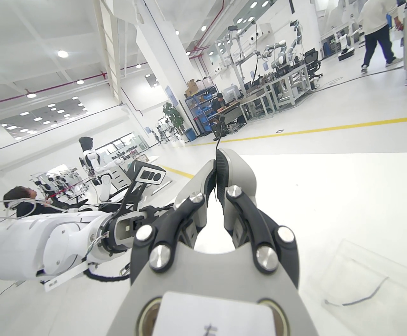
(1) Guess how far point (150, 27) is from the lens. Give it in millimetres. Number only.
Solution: 4109
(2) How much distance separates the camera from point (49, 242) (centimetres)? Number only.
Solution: 24
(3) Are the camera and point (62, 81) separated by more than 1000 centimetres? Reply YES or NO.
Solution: NO
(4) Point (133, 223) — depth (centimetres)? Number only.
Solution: 20
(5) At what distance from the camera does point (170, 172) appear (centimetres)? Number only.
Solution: 347
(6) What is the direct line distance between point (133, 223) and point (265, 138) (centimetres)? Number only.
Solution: 274
